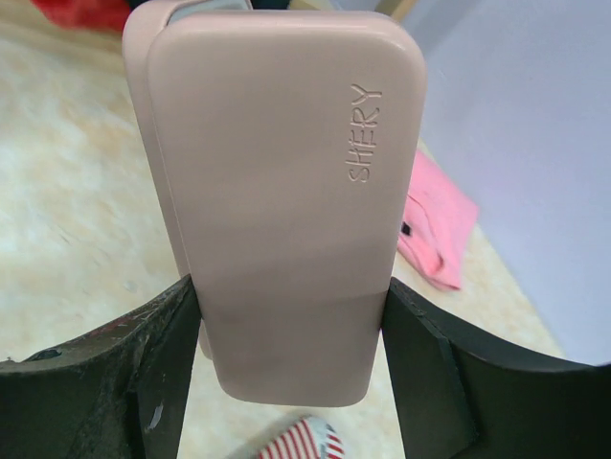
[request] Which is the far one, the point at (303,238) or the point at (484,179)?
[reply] the point at (484,179)
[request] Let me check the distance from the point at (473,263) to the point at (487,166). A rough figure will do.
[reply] ~16 cm
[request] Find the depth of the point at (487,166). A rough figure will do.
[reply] ~61 cm
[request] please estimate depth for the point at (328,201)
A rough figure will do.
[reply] ~11 cm
